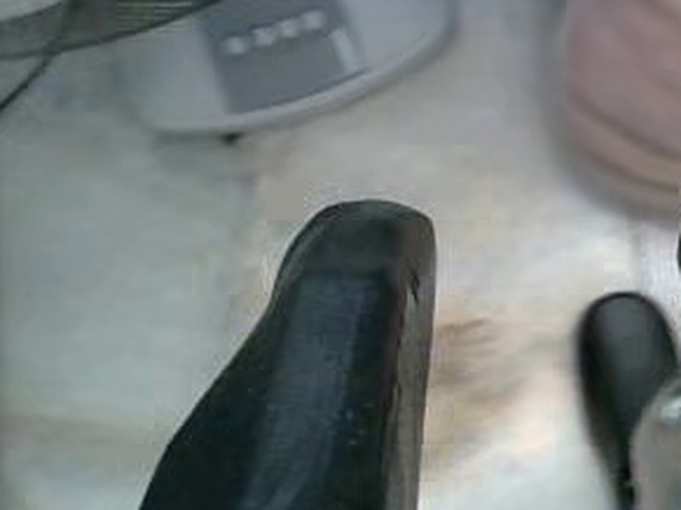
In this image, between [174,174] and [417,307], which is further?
[174,174]

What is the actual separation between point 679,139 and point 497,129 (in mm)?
209

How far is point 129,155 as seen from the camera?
2.285ft

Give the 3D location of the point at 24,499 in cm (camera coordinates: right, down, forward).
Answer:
(-21.9, 17.1, 73.1)

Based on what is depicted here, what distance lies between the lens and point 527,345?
0.615 meters

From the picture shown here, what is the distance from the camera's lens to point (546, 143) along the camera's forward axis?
612mm

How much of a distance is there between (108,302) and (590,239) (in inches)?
13.45

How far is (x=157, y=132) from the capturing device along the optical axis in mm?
684

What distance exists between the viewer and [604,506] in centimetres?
59.9

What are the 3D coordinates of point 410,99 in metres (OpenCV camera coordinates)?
(0.048, -0.106, 0.638)

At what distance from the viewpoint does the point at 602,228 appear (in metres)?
0.602

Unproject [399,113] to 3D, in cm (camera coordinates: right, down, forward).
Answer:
(4.0, -9.6, 63.8)

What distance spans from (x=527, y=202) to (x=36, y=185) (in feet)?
1.180

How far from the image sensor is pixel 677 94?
0.390 metres

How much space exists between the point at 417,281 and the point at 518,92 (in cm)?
56.0

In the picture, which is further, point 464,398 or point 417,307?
point 464,398

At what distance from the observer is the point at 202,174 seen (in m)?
0.676

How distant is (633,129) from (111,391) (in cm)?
42.4

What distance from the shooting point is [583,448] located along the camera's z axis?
60.4cm
